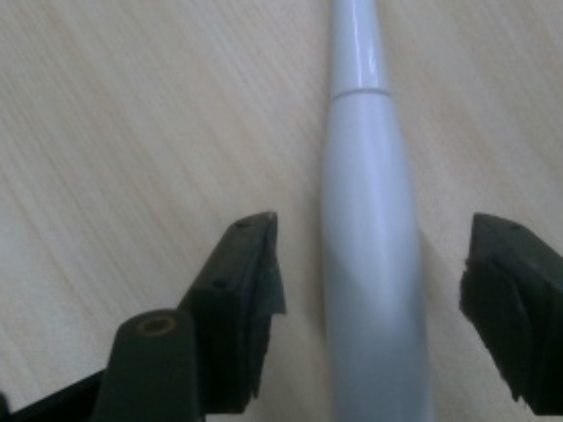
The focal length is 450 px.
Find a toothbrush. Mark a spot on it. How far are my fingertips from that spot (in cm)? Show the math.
Where the fingertips would meet: pixel (366, 241), depth ≈ 11.2 cm
Toothbrush: pixel (372, 266), depth ≈ 9.2 cm
Ahead = object depth − fingertip depth = 9.2 − 11.2 = -2.0 cm
Right of the fingertips ≈ 0.0 cm
Down from the fingertips ≈ 0.4 cm
Straight-line distance = √(ahead² + right² + down²) = √((-2.0)² + 0.0² + 0.4²) = 2.0 cm
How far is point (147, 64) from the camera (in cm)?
12.6
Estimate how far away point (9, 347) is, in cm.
11.8
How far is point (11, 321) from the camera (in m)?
0.118
